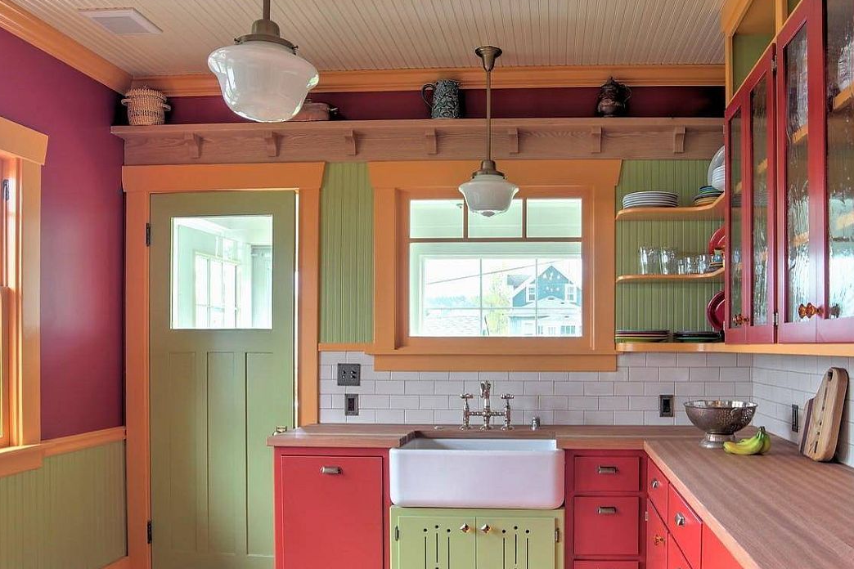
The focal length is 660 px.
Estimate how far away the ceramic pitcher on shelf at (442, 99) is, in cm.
320.7
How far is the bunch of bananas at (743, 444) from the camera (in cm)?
237.5
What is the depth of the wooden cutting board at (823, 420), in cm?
227.7
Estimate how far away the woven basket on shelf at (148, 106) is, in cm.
329.1
